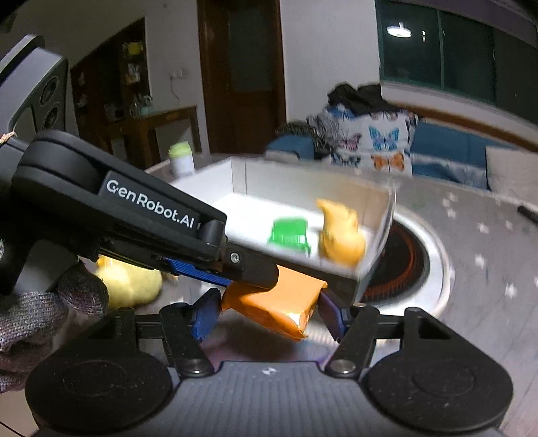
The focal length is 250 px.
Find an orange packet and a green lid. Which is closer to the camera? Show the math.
Orange packet: at (284, 308), depth ≈ 12.6 cm
Green lid: at (182, 149), depth ≈ 57.5 cm
Depths: 12.6 < 57.5
Answer: orange packet
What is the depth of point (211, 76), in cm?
201.2
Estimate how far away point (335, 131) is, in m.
1.452
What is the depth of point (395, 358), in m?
0.053
